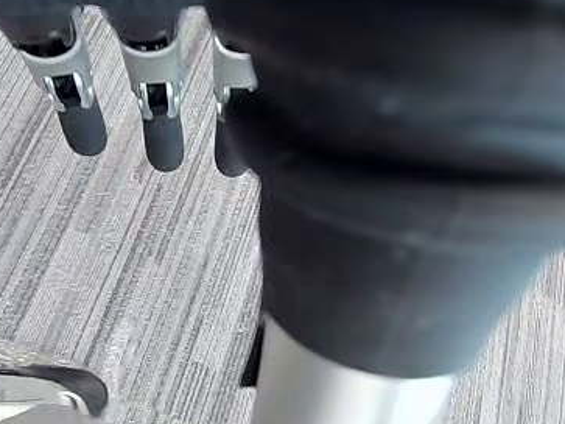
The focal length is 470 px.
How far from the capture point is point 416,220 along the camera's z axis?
4.7 cm

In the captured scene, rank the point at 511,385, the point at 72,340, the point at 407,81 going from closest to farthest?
the point at 407,81, the point at 72,340, the point at 511,385

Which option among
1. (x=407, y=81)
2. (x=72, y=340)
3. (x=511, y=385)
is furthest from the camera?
(x=511, y=385)

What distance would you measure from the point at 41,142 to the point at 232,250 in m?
0.300

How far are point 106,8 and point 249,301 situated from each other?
2.075 feet

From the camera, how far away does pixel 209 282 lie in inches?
25.86

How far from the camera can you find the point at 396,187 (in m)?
0.047

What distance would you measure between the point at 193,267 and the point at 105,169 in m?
0.181

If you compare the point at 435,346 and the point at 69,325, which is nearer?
the point at 435,346

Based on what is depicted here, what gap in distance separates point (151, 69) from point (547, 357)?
105.2 cm

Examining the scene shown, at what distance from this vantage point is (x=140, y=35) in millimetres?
136

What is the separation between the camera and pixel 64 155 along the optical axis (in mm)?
601

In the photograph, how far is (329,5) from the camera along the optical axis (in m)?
0.046

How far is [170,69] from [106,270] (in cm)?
47.2

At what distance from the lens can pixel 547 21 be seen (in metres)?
0.044

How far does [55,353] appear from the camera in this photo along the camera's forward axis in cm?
51.9

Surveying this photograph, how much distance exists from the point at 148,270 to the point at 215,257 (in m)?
0.102

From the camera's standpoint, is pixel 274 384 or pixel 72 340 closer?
pixel 274 384

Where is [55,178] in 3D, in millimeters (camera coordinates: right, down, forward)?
(-293, -44, 583)

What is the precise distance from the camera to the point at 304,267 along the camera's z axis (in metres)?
0.054

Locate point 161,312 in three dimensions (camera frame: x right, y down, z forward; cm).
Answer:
(-16.2, 13.4, 60.7)

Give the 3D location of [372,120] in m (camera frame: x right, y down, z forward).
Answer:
(0.008, -0.008, 0.048)
